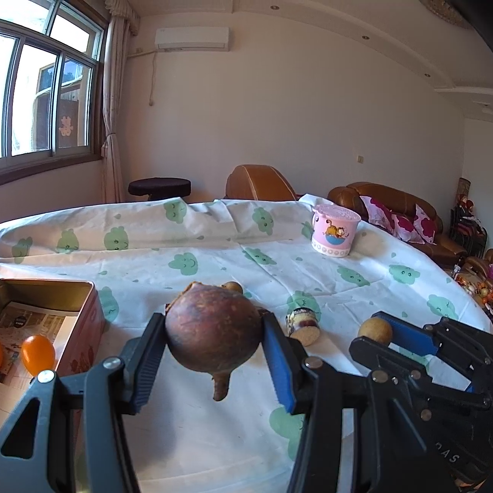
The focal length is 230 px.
Operator: In an unmirrored copy of the camera image, which side of the pink cartoon cup would the smaller orange fruit at <37, 348> appear on: left or right?
Robot: Left.
Operator: If a portrait-mode effect kept the foreground crisp and blurred the background, which of the pink cartoon cup or the large dark brown fruit at <214, 327> would end up blurrier?
Robot: The pink cartoon cup.
Operator: As a shutter curtain closes across the frame starting from the right, which is hidden last, the smaller orange fruit at <37, 348> or the pink cartoon cup?
Robot: The smaller orange fruit.
